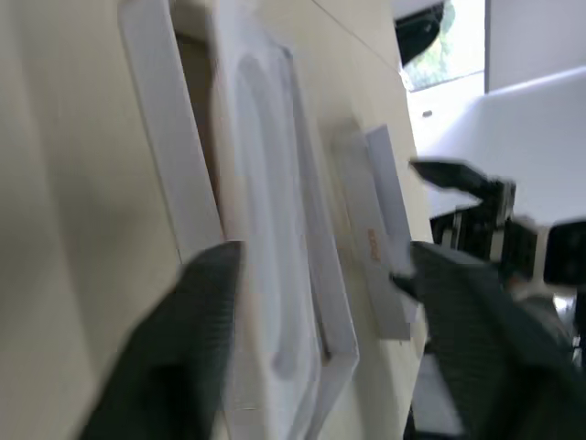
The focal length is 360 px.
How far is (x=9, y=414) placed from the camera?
3.08 inches

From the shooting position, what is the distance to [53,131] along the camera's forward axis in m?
0.10

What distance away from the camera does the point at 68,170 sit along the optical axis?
9.7 cm

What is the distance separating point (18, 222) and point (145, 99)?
0.06m

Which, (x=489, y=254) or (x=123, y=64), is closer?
(x=123, y=64)

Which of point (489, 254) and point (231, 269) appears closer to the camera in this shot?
point (231, 269)

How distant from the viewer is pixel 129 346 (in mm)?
69

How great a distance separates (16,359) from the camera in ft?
0.26

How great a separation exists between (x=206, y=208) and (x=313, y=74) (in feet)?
0.63

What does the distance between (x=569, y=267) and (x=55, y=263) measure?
26.5cm

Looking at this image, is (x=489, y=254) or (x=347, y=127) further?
(x=347, y=127)

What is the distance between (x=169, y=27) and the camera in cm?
11.7

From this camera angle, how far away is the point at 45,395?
0.09m

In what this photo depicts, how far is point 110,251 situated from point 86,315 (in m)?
0.02

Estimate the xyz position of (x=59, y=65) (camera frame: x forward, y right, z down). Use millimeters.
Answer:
(98, -65, -44)

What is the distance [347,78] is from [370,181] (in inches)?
4.10

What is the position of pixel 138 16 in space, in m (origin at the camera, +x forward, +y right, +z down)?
(0.120, -0.052, -0.070)

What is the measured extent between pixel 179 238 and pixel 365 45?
0.40 m

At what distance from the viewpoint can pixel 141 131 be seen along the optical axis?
0.12 m

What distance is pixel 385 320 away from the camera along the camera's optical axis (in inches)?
12.90

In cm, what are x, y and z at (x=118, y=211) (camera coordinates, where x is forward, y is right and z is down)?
(10.9, -5.3, -0.3)

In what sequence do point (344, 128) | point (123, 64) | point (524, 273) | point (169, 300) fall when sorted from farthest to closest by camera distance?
point (344, 128)
point (524, 273)
point (123, 64)
point (169, 300)

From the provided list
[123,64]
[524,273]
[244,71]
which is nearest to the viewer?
[123,64]
